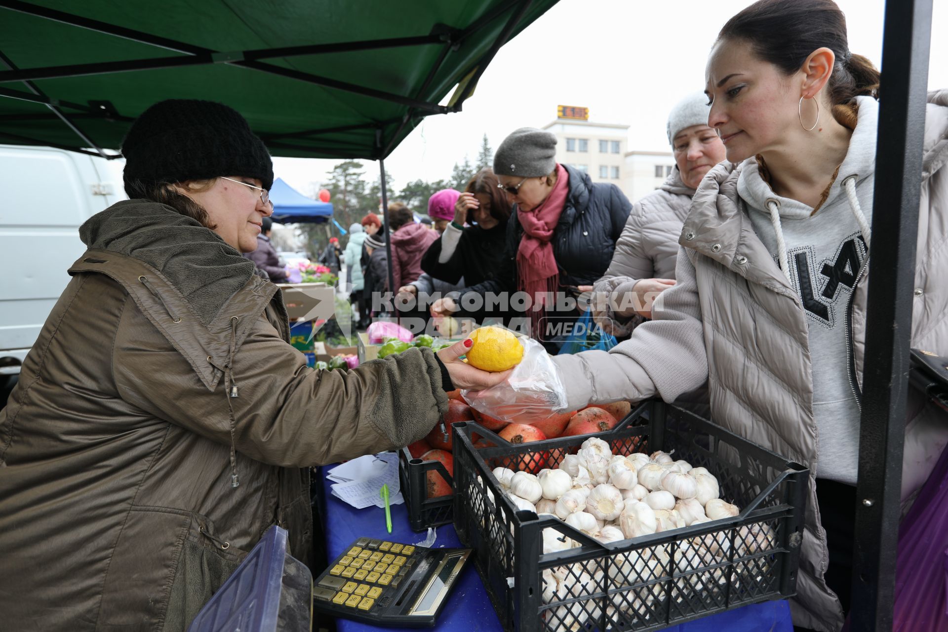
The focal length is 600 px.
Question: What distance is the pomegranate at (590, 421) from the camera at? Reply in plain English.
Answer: The z-distance from the camera to the pomegranate at (590, 421) is 1092 mm.

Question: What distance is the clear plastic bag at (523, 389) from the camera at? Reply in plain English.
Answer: The z-distance from the camera to the clear plastic bag at (523, 389) is 1012 mm.

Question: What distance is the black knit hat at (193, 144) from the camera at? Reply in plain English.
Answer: The z-distance from the camera to the black knit hat at (193, 144) is 925 mm.

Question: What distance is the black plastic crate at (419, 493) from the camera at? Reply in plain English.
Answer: The z-distance from the camera to the black plastic crate at (419, 493) is 950 mm.

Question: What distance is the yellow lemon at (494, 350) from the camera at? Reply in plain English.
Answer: The z-distance from the camera to the yellow lemon at (494, 350) is 1002 mm.

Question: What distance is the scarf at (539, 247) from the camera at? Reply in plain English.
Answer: The z-distance from the camera to the scarf at (539, 247) is 1973 mm.

